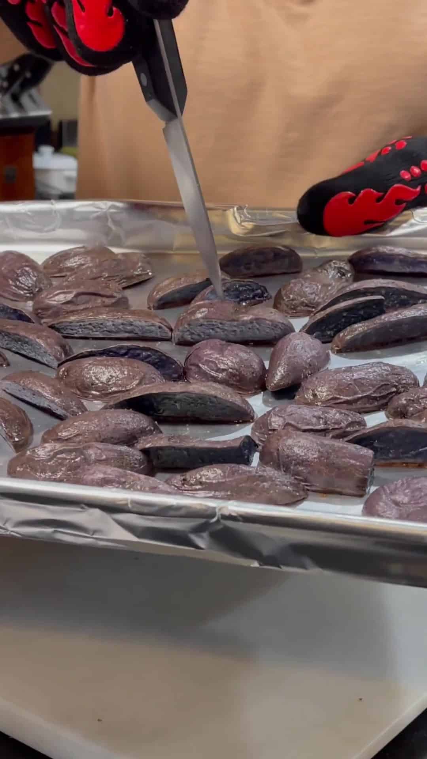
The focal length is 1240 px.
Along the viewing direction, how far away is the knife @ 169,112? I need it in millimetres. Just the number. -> 631
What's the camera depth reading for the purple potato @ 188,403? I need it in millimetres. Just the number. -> 583
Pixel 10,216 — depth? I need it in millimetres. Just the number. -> 824
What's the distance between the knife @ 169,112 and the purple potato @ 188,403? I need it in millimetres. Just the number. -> 156
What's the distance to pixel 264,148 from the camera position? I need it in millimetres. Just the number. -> 830
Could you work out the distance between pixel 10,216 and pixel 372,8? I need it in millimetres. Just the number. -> 270
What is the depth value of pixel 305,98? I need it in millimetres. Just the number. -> 799
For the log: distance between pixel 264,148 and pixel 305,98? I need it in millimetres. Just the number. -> 48
